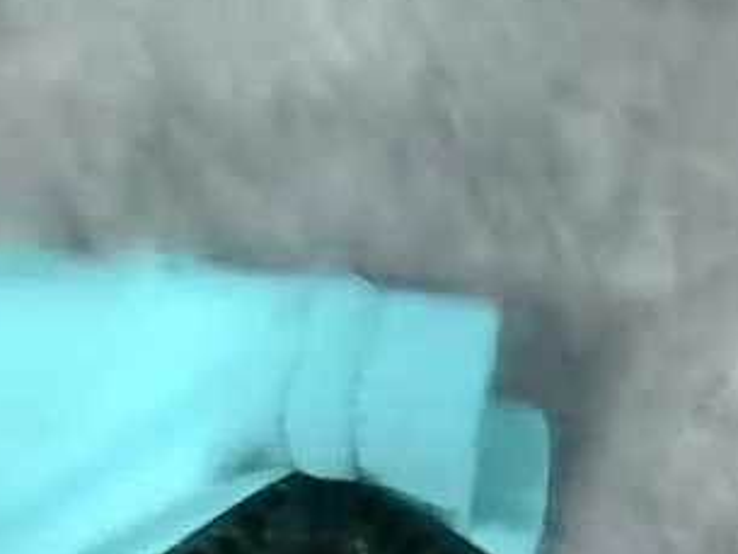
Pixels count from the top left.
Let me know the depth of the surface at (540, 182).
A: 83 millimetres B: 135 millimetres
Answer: B
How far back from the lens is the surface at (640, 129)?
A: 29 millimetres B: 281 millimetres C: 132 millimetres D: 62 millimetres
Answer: C
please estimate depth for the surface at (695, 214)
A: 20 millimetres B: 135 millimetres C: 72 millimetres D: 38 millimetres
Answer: B
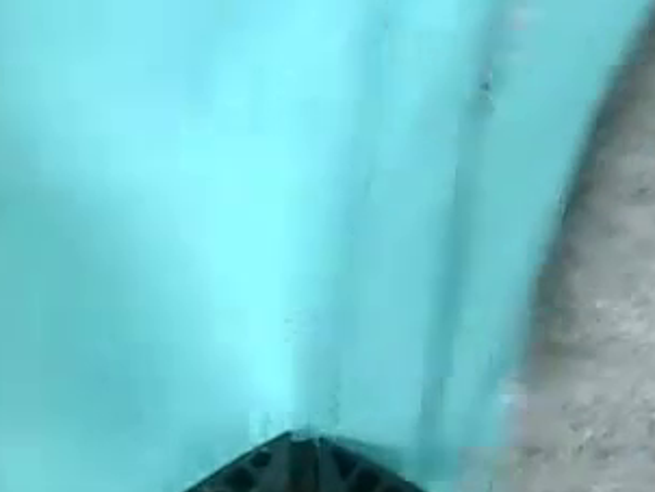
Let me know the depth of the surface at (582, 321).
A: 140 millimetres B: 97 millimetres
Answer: A
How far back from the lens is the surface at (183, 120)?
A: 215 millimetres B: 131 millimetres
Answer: B
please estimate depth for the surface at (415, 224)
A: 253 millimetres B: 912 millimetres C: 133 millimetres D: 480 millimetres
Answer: C
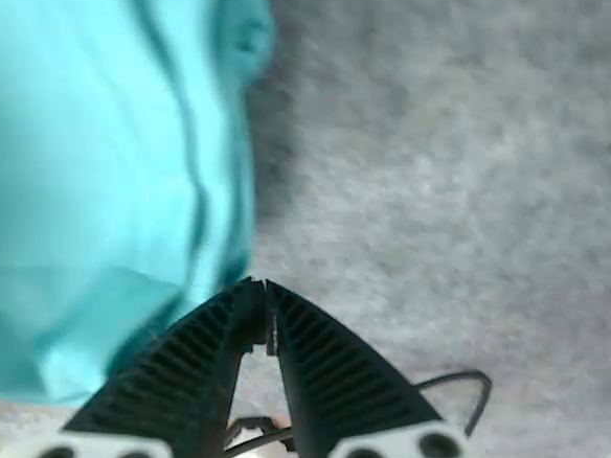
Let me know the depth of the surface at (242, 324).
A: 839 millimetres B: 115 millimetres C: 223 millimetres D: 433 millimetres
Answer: B
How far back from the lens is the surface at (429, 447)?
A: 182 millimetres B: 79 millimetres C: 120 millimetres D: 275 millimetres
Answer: B
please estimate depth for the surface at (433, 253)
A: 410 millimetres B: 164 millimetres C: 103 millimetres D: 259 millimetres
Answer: B
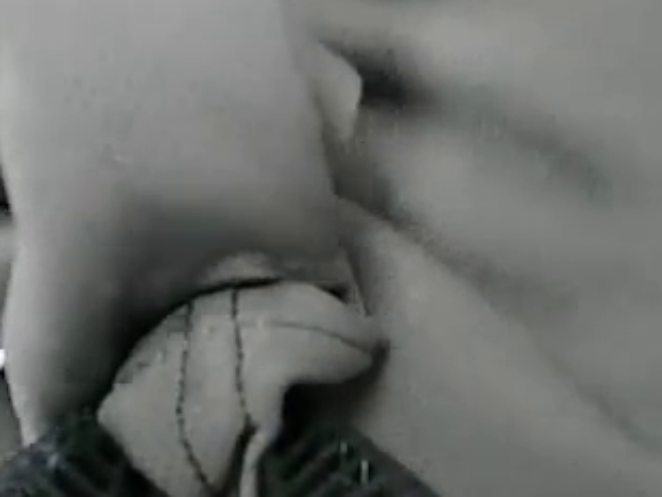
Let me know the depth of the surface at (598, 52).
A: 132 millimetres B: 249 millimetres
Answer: A
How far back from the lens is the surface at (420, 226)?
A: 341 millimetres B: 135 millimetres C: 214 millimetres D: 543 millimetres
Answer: B
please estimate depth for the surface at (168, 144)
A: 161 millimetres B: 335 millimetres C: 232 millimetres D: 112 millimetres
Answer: D
